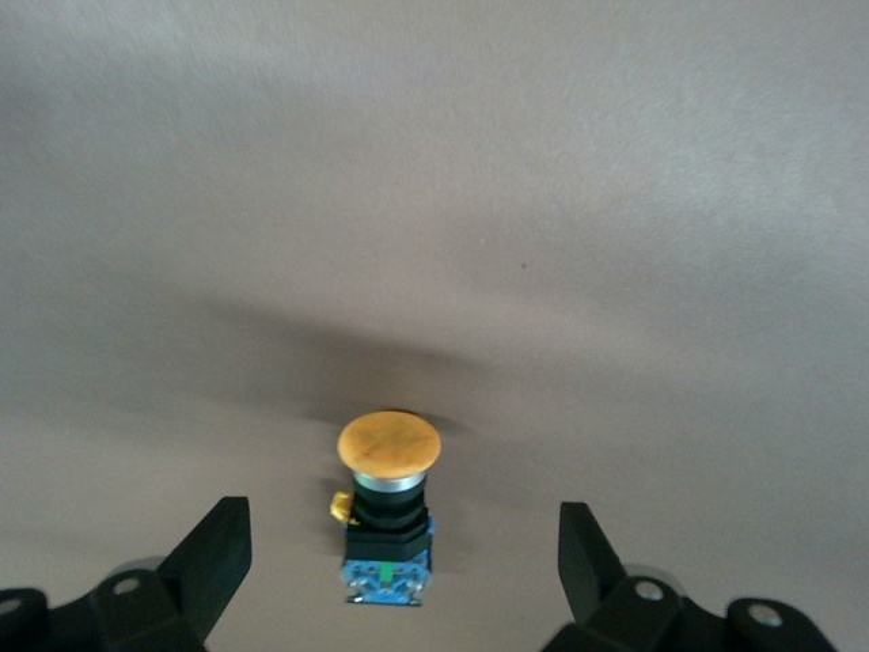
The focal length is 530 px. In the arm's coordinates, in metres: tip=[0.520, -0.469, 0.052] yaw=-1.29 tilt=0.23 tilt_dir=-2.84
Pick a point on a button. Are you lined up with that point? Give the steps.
Button: at (389, 508)
Spot straight below the gripper: (410, 474)
Gap right in the picture ≈ -0.008 m
Gap up in the picture ≈ -0.018 m
Picture right, in the arm's axes = (cos(yaw), sin(yaw)) = (cos(-1.29), sin(-1.29)) = (0.277, -0.961)
Picture up, in the arm's axes = (-sin(yaw), cos(yaw)) = (0.961, 0.277)
Move = gap right × picture right + gap up × picture up = -0.008 × (0.277, -0.961) + (-0.018) × (0.961, 0.277) = (-0.020, 0.003) m
Goal = tip + move = (0.520, -0.469) + (-0.020, 0.003) = (0.500, -0.466) m
Length of the move = √((-0.020)² + 0.003²) = 0.02022 m
Lined up (within 0.02 m)? 0.02022 ≥ 0.02, so no
